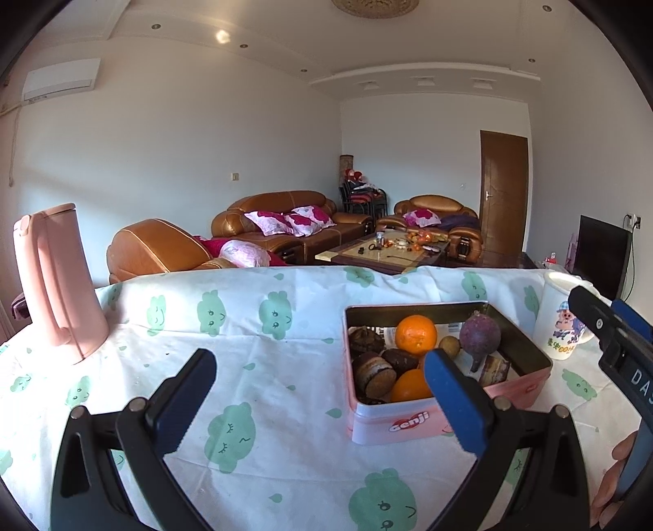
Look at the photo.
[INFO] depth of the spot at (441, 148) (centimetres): 346
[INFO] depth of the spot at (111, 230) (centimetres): 161
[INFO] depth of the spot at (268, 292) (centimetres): 32
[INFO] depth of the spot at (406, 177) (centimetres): 394
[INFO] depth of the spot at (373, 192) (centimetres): 394
